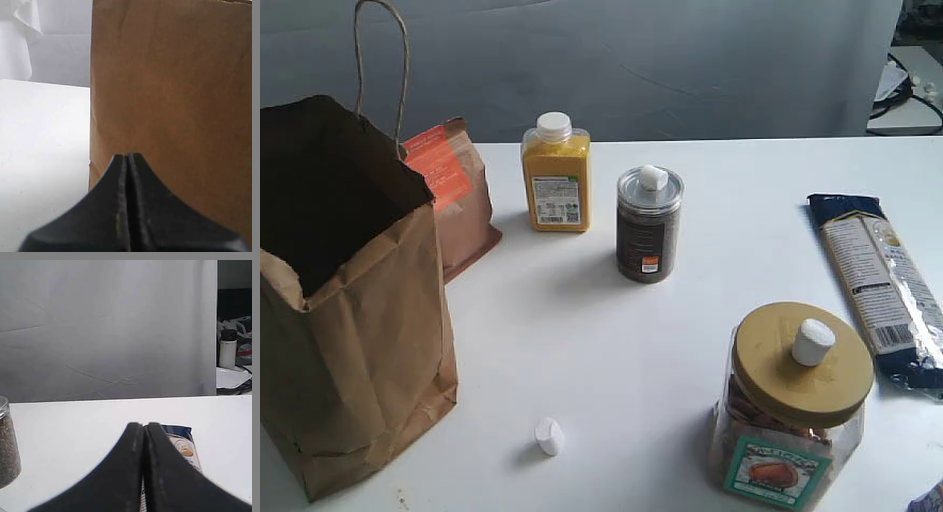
the point at x=244, y=281 further than 1 meter from cam
1) Yes 2) No
Answer: 1
In this picture, how far from the camera is the point at x=62, y=476?
1) 0.127 meters 2) 0.243 meters 3) 0.067 meters 4) 0.462 meters
Answer: 4
What's the camera depth reading for the point at x=225, y=320?
1) 3.193 meters 2) 1.967 meters 3) 5.183 meters
Answer: 1
Checking: how far is the point at x=225, y=320 from the point at x=248, y=261?
1) 0.625 meters 2) 0.377 meters
Answer: 1
distance camera the point at x=208, y=302
1) 0.514 meters 2) 0.843 meters
Answer: 2
Between the point at x=248, y=261 and the point at x=100, y=370, what's closest to the camera?
1) the point at x=248, y=261 2) the point at x=100, y=370
Answer: 2
Could you estimate how far the point at x=80, y=386 is from the camera?
1) 0.973 meters 2) 0.635 meters
Answer: 1
how far the point at x=244, y=281 from the point at x=208, y=302
1) 2.562 meters 2) 1.586 meters
Answer: 1
